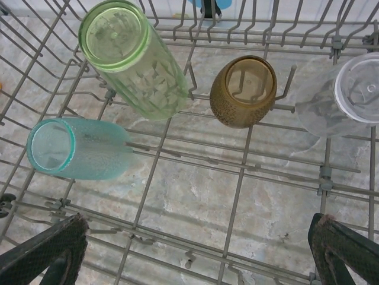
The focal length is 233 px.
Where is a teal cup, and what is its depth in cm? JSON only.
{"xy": [77, 148], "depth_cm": 22.1}
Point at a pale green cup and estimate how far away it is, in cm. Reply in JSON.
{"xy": [139, 56], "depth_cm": 19.1}
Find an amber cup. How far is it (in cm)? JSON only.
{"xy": [244, 90], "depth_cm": 21.3}
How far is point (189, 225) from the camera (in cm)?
29.3
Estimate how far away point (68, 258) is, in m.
0.084
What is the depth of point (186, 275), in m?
0.272
